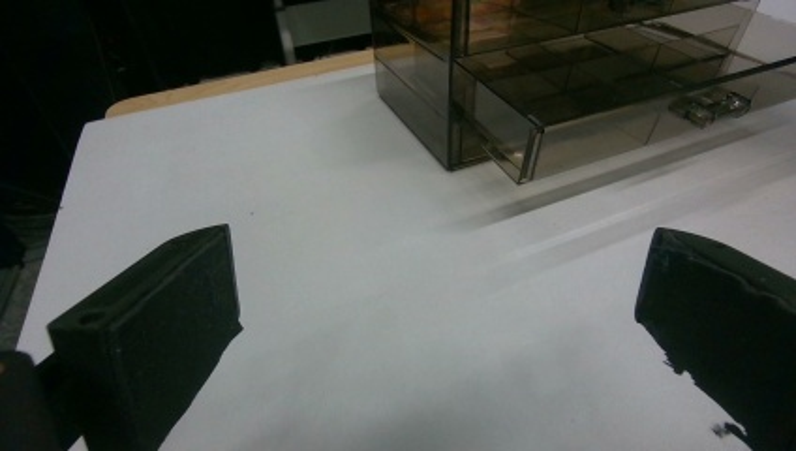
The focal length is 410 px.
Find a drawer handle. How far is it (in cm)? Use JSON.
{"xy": [703, 108], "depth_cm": 20.6}
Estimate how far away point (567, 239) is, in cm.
21.1
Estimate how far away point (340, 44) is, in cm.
178.2
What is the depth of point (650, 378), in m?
0.154
